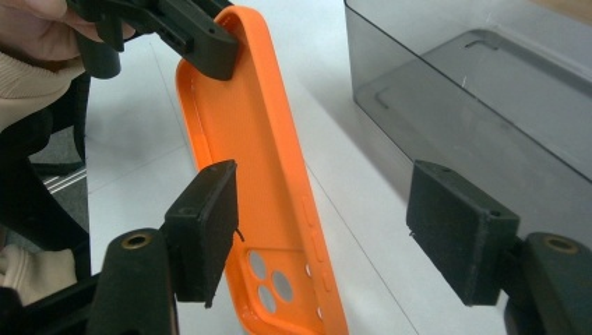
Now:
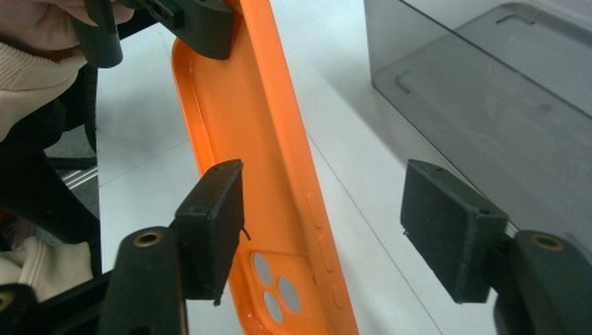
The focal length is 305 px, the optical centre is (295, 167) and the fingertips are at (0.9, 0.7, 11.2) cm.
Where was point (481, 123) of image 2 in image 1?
[449, 138]
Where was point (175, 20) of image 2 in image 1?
[186, 47]
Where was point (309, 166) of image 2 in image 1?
[303, 173]
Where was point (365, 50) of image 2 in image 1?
[347, 68]
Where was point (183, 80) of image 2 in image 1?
[186, 96]
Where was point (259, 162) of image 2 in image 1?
[256, 169]
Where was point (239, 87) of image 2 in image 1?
[240, 104]
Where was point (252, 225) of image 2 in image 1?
[246, 226]
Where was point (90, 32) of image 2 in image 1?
[93, 47]
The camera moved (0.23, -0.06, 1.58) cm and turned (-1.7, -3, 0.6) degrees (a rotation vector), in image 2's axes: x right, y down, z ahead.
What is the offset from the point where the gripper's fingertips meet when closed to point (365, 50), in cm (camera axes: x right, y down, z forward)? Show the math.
In image 1: (347, 68)
Lens distortion: small
Without the rotation = (347, 68) rotated by (1.7, 3, -0.6) degrees = (363, 56)
Disparity in y = 56 - 50 = 6 px, too small to triangulate
Depth by eye ≈ 29.9 cm
Right of the camera = (x - centre x) · depth / focal length = (365 - 295) · 29.9 / 305 = 6.9 cm
Down from the camera = (y - centre y) · depth / focal length = (50 - 167) · 29.9 / 305 = -11.5 cm
Offset = (right, down, depth) - fingertips = (6.9, -11.5, 29.9) - (0.9, 0.7, 11.2) = (6.0, -12.2, 18.7) cm
Is that point where the fingertips would close? no
